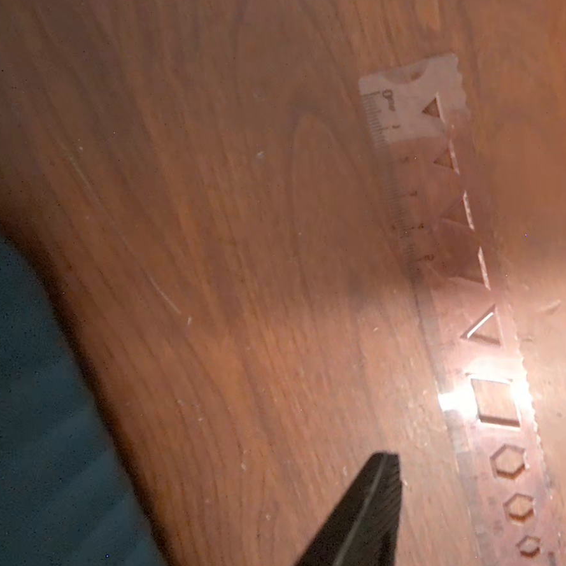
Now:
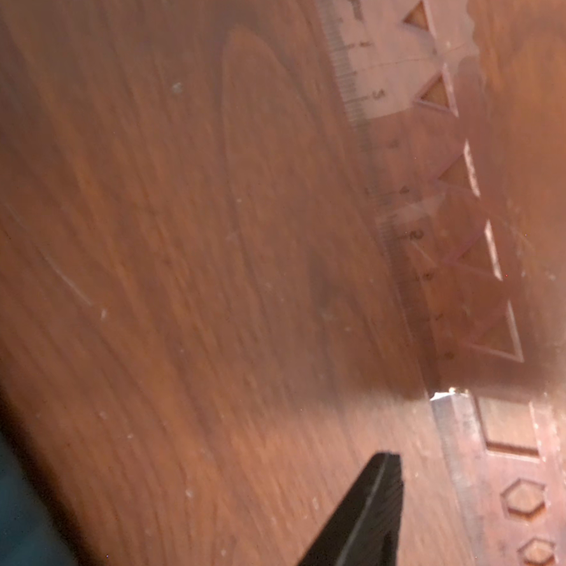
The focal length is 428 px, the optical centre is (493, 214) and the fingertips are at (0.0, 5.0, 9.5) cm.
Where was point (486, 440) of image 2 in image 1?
[479, 414]
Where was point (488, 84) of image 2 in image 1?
[480, 153]
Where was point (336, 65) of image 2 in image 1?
[375, 141]
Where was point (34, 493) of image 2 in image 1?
[122, 469]
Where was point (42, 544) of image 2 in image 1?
[125, 513]
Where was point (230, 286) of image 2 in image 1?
[289, 298]
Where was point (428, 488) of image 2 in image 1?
[433, 456]
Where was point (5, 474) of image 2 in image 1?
[102, 451]
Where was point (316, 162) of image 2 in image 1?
[358, 206]
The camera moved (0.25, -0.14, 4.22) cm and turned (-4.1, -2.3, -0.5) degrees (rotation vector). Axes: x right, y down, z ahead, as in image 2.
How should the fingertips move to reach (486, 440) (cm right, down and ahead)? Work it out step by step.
Same point in image 1: (479, 414)
Lens distortion: small
With the camera's turn undone = (479, 414) rotated by (4.1, 2.3, 0.5) degrees = (495, 378)
Shift in y = 378 − 440 = -62 px
Pixels from centre = 378 − 214 = 164 px
Depth = (focal length × move down − pixels from centre × move ahead) / shift = (428 × (-0.14) − 164 × 4.22) / (-62) = (-59.92 − 692.08) / (-62) = -752 / (-62) = 12.1 cm
Right of the camera ≈ -0.2 cm
Down from the camera ≈ 6.0 cm
Offset = (right, down, depth) − fingertips = (-0.2, 6.0, 12.1) − (0.0, 5.0, 9.5) = (-0.2, 1.0, 2.6) cm
Would closing now pinch that exact spot? no
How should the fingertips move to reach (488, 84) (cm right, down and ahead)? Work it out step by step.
Same point in image 1: (480, 153)
Lens distortion: small
With the camera's turn undone = (480, 153) rotated by (4.1, 2.3, 0.5) degrees = (498, 121)
Shift in y = 121 − 84 = 37 px
Pixels from centre = 121 − 214 = -93 px
Depth = (focal length × move down − pixels from centre × move ahead) / shift = (428 × (-0.14) − (-93) × 4.22) / 37 = (-59.92 − (-392.46)) / 37 = 332.54 / 37 = 9.0 cm
Right of the camera = (x − centre x) × depth / focal length = (488 − 493) × 9.0 / 428 = -0.1 cm
Down from the camera = (y − centre y) × depth / focal length = (84 − 214) × 9.0 / 428 = -2.7 cm
Offset = (right, down, depth) − fingertips = (-0.1, -2.7, 9.0) − (0.0, 5.0, 9.5) = (-0.1, -7.7, -0.5) cm
Would closing now pinch that exact spot? no
